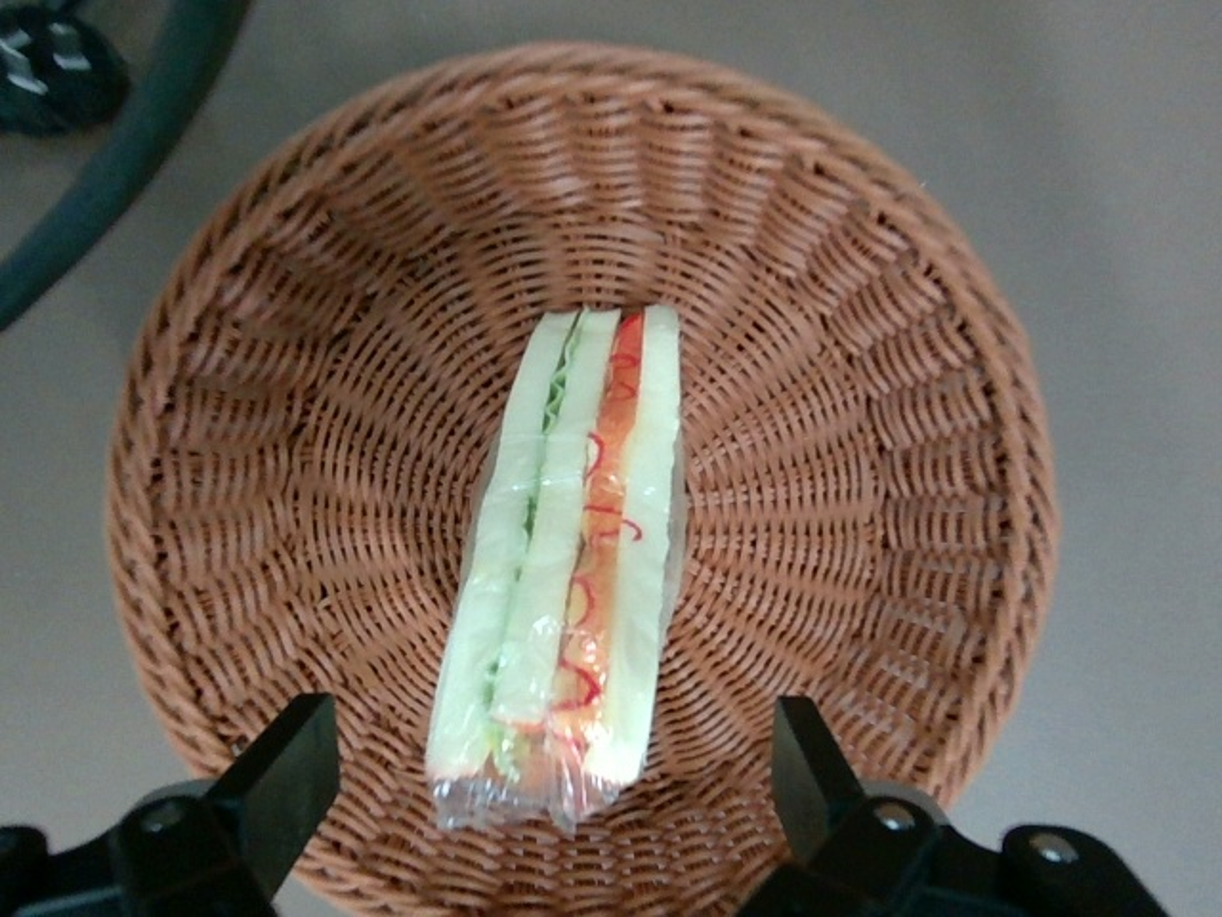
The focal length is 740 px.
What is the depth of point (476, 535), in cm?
19.5
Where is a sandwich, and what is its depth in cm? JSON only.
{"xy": [573, 554], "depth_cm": 18.2}
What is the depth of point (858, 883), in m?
0.087
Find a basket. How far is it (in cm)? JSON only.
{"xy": [287, 440], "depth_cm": 26.4}
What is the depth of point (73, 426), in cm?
27.6
